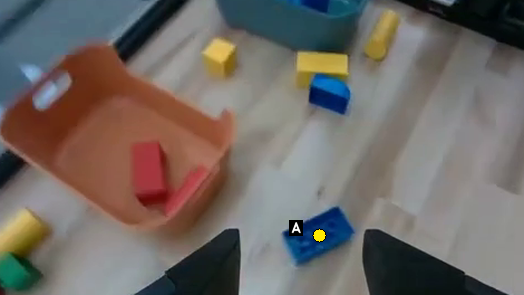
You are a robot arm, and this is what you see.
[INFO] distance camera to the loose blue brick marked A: 0.357 m
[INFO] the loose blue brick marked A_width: 0.036 m
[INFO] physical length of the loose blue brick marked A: 0.069 m
